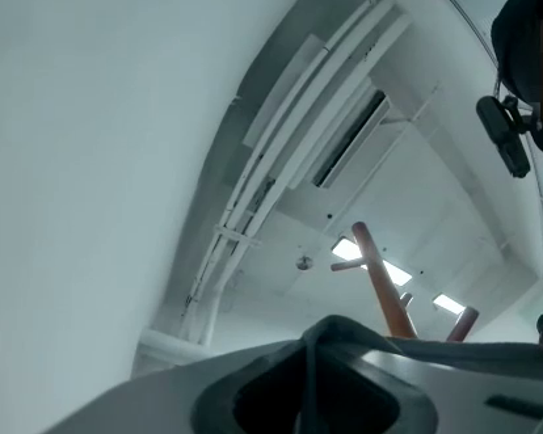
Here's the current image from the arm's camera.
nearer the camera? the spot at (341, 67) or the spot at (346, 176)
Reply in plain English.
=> That's the spot at (341, 67).
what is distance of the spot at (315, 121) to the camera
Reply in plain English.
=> Approximately 3.8 feet.
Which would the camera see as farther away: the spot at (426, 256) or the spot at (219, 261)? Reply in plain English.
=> The spot at (426, 256) is further away.
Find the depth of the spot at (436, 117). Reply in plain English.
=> Roughly 5.0 feet.
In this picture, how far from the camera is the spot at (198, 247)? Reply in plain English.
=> Roughly 6.9 feet from the viewpoint.
